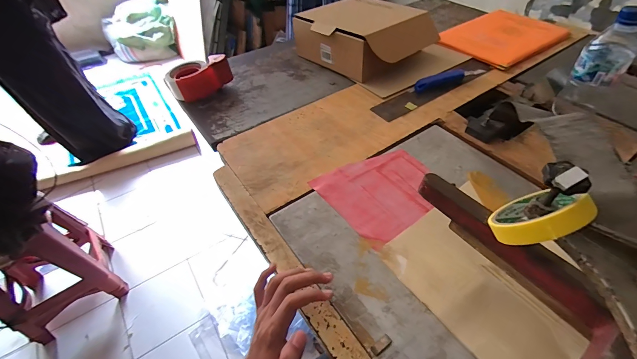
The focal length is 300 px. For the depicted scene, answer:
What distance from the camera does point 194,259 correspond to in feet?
4.667

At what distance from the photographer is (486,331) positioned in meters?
0.355

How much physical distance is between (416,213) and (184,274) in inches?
49.80

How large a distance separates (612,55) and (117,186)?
225.0 centimetres

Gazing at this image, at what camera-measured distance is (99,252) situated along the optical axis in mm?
1355

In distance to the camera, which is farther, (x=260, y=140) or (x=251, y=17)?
(x=251, y=17)

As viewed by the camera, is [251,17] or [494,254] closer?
[494,254]

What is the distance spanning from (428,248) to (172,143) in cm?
194.9

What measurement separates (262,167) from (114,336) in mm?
1161

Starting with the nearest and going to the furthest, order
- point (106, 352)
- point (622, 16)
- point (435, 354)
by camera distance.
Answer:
point (435, 354), point (622, 16), point (106, 352)

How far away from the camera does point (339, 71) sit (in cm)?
80.2

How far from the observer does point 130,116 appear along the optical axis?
2.484 meters

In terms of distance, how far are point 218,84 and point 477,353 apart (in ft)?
2.438

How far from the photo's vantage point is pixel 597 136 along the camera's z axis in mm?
367

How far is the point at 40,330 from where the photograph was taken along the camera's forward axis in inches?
46.84

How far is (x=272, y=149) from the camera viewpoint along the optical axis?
23.88 inches

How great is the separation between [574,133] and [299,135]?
0.445 metres

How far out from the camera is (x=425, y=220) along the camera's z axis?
46.9 cm

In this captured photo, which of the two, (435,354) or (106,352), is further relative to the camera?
(106,352)

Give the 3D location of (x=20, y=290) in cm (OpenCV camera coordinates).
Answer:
(-122.1, 45.2, 123.6)

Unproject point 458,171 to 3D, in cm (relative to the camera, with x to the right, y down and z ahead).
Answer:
(25.3, -1.5, 54.5)

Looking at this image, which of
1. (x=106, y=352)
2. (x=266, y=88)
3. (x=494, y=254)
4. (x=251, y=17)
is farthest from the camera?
(x=251, y=17)

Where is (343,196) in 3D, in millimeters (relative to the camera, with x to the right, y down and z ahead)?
(43, 29, 512)
